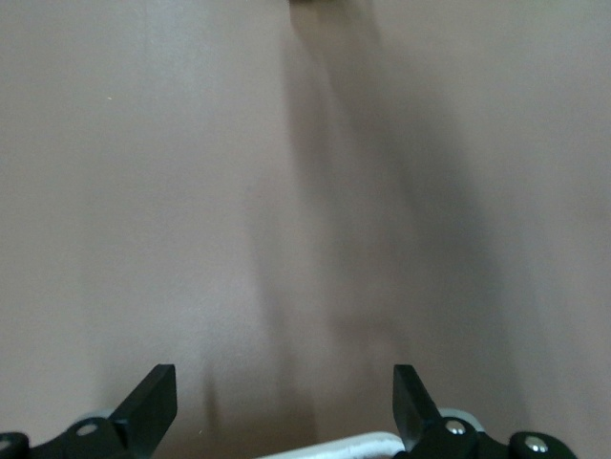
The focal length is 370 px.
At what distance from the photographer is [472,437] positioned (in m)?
0.100

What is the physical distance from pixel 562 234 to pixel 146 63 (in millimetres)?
422

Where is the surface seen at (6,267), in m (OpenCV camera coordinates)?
(-0.259, 0.029, 0.314)

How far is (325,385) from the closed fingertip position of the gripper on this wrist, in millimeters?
165

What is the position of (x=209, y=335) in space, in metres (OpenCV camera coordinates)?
(-0.084, 0.087, 0.315)

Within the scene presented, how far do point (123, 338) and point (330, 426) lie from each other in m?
0.190

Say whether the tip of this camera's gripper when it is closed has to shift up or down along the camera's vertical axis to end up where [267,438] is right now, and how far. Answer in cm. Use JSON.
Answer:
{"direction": "down", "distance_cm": 10.8}

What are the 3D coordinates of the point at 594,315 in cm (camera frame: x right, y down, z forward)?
(26.0, 7.4, 33.3)

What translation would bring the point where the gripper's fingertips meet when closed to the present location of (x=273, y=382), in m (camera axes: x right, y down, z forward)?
(-0.019, 0.063, 0.148)

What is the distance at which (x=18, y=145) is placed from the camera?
32.9cm

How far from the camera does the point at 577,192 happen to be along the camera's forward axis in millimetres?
350

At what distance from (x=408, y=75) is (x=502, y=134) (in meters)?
0.108

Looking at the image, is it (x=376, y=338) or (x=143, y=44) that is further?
(x=143, y=44)

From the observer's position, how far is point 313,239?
13.04 inches

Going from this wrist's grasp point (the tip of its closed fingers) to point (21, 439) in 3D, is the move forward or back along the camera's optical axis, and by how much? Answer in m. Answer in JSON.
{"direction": "back", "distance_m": 0.064}

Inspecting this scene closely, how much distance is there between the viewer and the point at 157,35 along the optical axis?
350 millimetres

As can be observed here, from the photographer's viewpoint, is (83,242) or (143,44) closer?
(83,242)

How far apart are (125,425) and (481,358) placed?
300 mm

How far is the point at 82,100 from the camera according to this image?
1.109 ft

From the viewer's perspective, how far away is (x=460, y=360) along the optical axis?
0.322m

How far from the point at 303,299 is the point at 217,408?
0.377 ft

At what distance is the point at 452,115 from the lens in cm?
35.6

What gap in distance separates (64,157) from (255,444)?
301mm

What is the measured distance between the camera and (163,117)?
340mm
